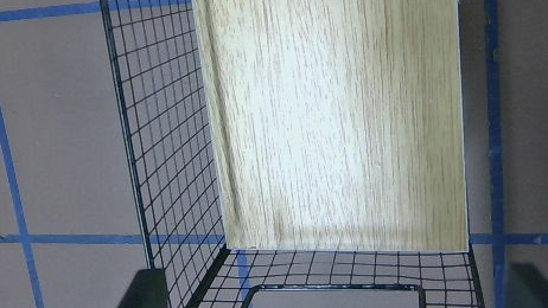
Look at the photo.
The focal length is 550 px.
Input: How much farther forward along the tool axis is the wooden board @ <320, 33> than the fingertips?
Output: about 18.3 centimeters
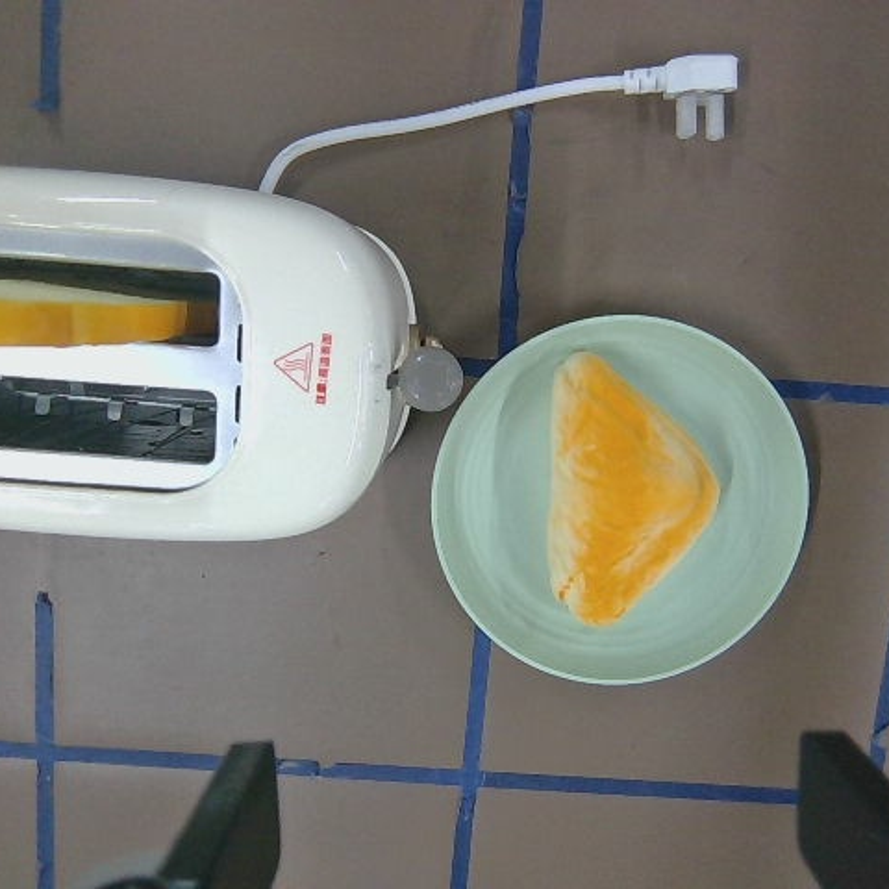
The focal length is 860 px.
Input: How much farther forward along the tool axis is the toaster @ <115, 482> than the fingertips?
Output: about 16.0 centimeters
